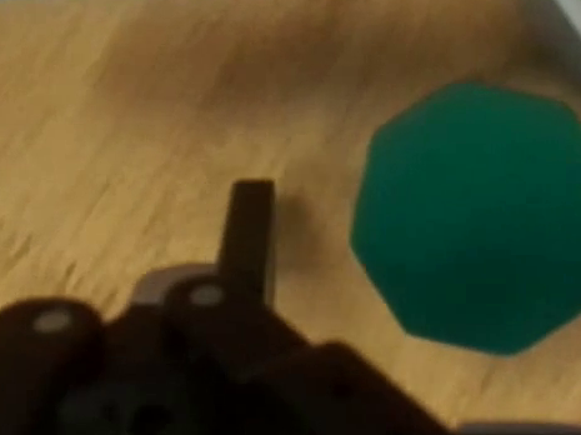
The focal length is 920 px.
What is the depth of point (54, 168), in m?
0.17
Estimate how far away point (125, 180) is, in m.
0.17
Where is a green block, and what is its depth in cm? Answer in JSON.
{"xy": [491, 199], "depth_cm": 12.7}
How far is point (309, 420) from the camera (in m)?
0.09
